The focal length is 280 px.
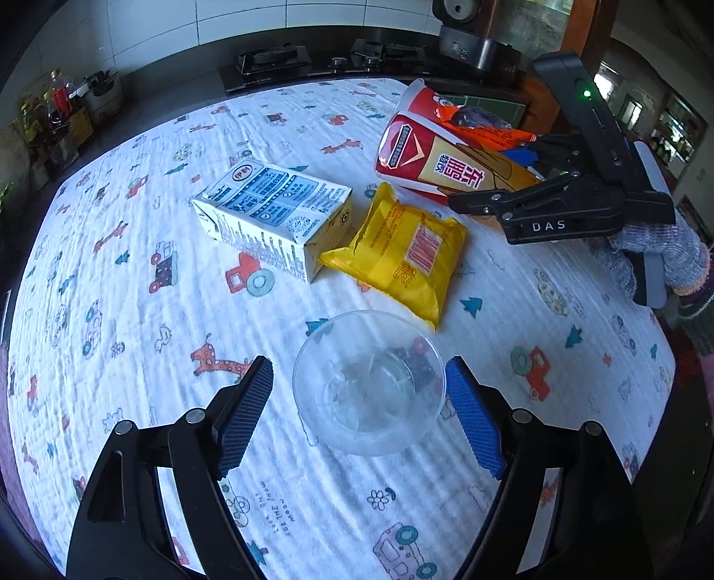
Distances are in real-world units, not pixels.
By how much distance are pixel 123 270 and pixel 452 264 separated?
0.928ft

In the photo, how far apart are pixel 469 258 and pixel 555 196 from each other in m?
0.097

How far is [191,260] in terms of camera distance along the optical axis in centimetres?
19.5

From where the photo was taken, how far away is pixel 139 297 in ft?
0.564

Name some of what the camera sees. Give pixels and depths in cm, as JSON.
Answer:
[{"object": "stove", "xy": [272, 63], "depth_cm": 57.2}, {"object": "red paper cup", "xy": [422, 101], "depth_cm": 24.0}, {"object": "red-gold bottle", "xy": [451, 167], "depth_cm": 18.9}, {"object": "yellow snack bag", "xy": [402, 250], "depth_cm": 17.0}, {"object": "white-blue milk carton", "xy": [272, 212], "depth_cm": 17.5}, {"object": "orange wrapper", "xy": [484, 132], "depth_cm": 21.5}]

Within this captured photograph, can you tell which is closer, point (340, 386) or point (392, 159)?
point (340, 386)

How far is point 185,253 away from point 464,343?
0.752 ft

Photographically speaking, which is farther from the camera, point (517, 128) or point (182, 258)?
point (517, 128)

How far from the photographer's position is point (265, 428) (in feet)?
0.450

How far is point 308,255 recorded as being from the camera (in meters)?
0.169

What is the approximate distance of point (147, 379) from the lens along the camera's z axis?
0.461 ft

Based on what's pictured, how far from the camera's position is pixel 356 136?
1.028 feet

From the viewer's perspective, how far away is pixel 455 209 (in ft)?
0.675

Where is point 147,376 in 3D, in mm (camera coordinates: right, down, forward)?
(-147, 61, 141)

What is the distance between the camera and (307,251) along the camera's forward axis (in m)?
0.165

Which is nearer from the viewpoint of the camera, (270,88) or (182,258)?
(182,258)

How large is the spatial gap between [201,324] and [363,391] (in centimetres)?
11.8

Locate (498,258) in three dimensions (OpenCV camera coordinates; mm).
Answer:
(123, -27, 221)
